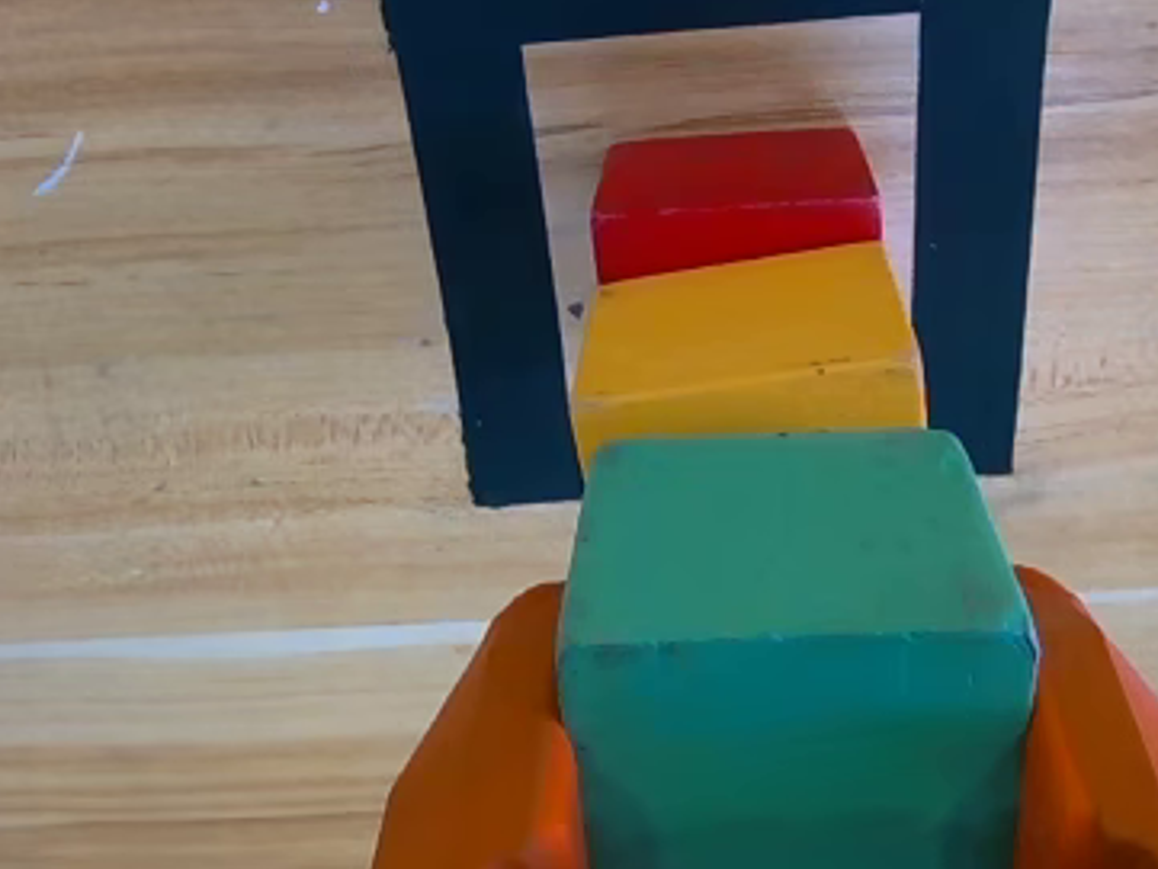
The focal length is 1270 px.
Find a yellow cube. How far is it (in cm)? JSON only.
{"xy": [749, 347], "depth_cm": 14.9}
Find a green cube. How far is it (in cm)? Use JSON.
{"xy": [787, 630], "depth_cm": 10.9}
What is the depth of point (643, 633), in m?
0.110
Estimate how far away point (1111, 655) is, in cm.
11.7
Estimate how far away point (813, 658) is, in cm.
10.9
